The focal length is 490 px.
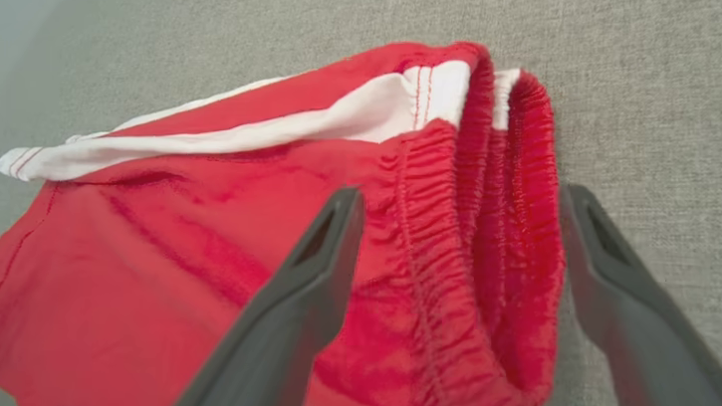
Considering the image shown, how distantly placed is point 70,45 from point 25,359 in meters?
0.303

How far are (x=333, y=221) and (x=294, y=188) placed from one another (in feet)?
0.328

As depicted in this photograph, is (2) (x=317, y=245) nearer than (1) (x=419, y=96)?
Yes

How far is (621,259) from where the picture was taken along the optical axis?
8.1 centimetres

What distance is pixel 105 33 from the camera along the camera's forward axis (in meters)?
0.423

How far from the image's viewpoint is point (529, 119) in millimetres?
162

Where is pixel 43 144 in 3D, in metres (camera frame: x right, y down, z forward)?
(-0.233, -0.044, 0.393)

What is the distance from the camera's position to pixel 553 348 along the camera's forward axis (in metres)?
0.135

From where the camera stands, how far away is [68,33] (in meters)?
0.483

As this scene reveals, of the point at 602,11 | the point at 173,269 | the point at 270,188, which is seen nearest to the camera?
the point at 602,11

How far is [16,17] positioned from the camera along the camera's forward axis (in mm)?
901

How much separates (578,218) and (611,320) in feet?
0.075

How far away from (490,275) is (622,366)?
77mm

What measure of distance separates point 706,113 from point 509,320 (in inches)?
3.56

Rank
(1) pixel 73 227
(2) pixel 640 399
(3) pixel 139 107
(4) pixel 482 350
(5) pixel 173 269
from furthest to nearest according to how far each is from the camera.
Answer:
(3) pixel 139 107 → (1) pixel 73 227 → (5) pixel 173 269 → (4) pixel 482 350 → (2) pixel 640 399

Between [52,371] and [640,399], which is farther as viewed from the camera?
[52,371]

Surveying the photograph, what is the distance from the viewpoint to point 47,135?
15.56 inches

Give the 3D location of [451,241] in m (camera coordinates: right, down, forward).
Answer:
(0.024, 0.010, 0.128)

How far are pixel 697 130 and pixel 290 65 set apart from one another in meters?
0.195

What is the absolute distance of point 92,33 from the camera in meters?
0.443

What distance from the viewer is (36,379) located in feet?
0.860

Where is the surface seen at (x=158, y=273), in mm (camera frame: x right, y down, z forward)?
(-86, 30, 230)
